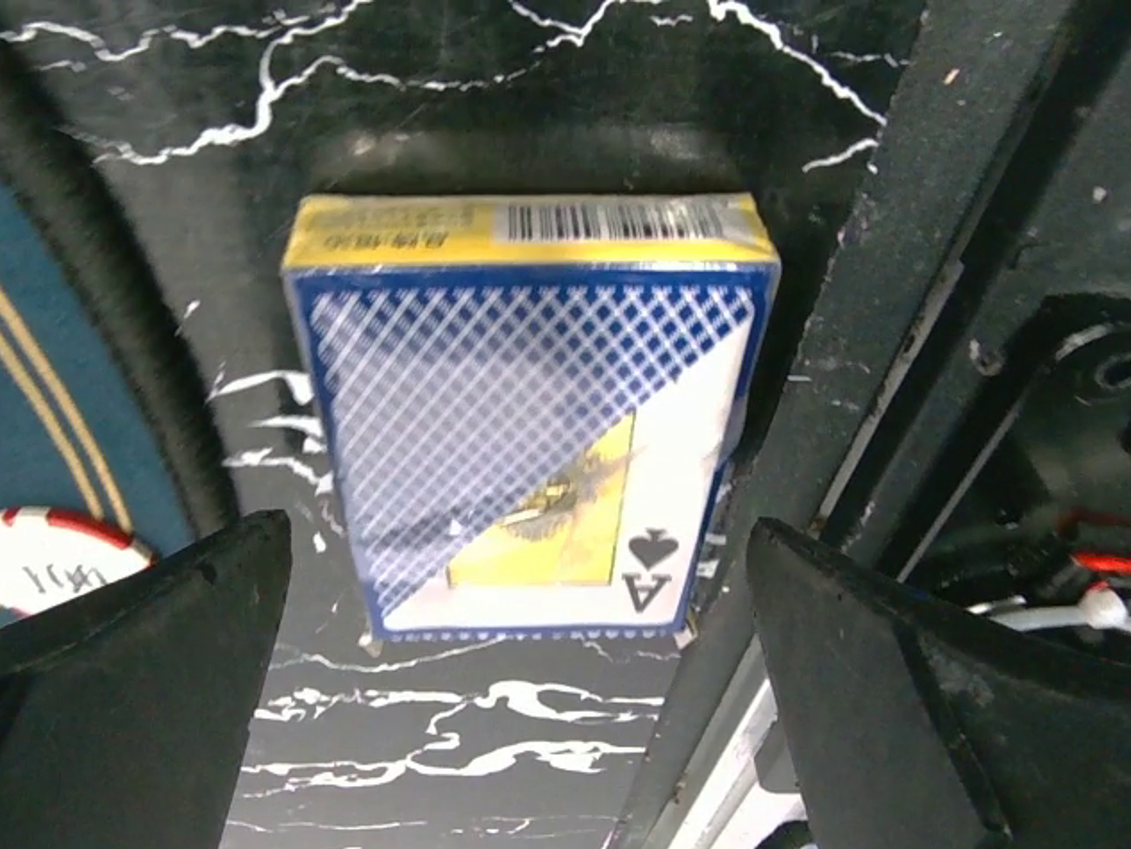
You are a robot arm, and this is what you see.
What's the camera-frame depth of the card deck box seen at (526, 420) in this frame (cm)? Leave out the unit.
11.8
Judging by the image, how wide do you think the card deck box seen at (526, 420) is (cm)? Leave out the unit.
6.5
